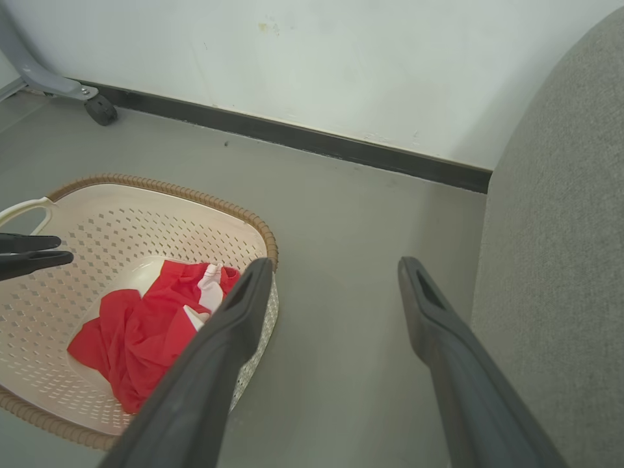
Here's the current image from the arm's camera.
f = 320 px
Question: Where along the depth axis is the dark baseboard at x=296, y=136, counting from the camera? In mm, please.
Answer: About 610mm.

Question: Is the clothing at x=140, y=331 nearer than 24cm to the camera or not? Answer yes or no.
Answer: No.

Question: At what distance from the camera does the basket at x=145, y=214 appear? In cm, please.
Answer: About 42.9cm.

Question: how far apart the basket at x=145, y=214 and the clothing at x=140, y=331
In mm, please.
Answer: About 145mm.

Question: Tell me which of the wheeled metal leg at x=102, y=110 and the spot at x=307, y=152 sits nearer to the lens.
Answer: The spot at x=307, y=152.

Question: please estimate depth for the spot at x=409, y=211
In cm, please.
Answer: About 50.9cm.

